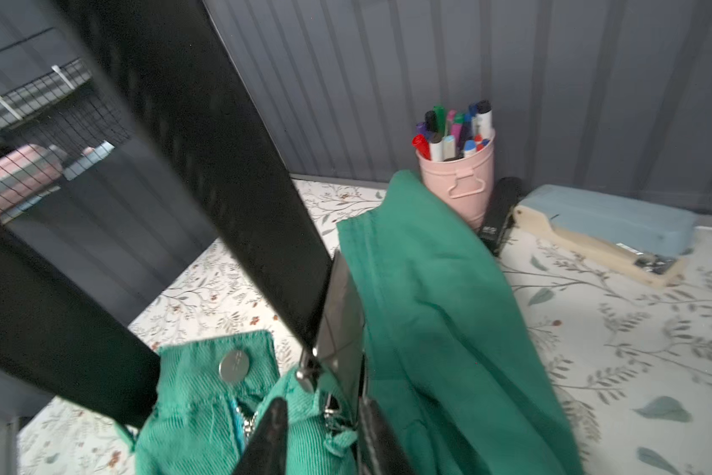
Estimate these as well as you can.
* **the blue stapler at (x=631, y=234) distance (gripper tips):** 34.9 centimeters
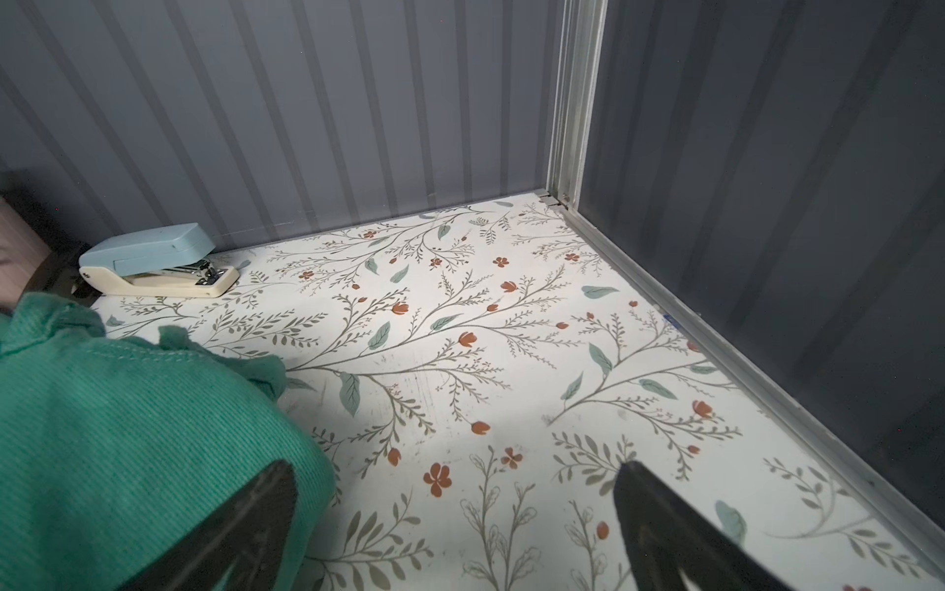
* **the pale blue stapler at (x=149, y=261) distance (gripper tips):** 39.5 centimeters
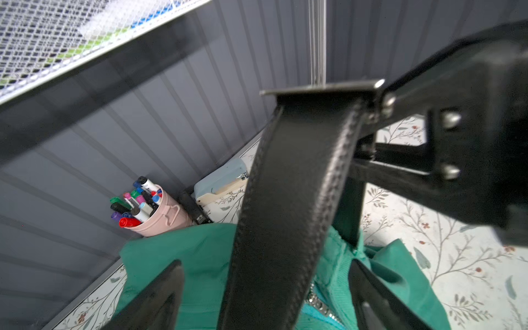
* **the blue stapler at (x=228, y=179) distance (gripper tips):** 37.3 centimeters
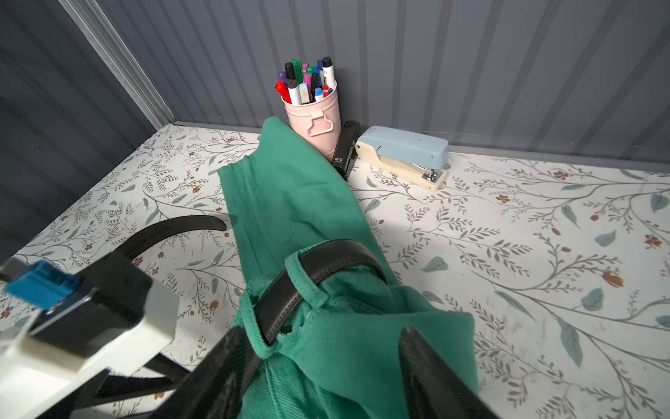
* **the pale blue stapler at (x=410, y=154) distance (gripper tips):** 30.6 centimeters
